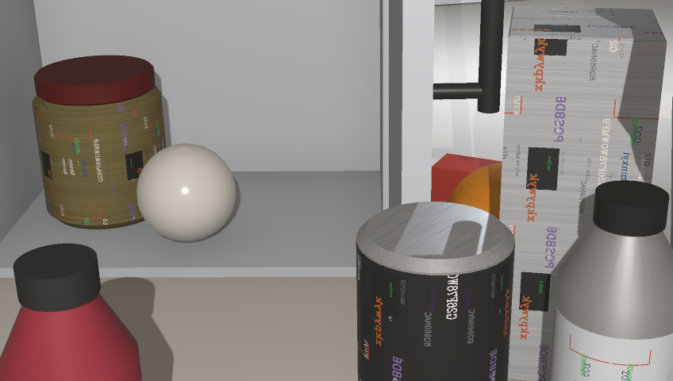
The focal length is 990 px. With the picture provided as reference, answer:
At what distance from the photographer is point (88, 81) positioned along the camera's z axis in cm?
66.5

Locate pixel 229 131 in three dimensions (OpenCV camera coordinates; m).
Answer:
(-0.085, -0.047, 0.786)

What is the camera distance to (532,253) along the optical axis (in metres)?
0.494

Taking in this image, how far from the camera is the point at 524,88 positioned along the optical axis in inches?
18.24

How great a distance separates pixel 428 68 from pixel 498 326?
0.121 m

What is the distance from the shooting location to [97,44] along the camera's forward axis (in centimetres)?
76.2

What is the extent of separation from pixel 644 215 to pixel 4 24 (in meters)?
0.477

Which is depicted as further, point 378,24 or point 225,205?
point 378,24

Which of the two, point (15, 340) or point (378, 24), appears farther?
point (378, 24)

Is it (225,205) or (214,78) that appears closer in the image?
(225,205)

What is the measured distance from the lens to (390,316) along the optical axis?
39.8 cm

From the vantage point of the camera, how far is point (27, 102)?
73.6 centimetres

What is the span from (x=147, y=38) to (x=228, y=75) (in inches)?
2.68

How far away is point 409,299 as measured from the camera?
390 mm

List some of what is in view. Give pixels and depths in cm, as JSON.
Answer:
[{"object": "jar", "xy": [96, 137], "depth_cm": 66.6}, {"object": "box", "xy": [569, 145], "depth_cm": 47.0}, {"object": "ball", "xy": [186, 192], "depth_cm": 63.7}]

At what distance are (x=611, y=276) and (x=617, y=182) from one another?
43 millimetres

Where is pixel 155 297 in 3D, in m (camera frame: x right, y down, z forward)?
(-0.113, 0.067, 0.618)

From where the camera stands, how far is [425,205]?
0.435 m
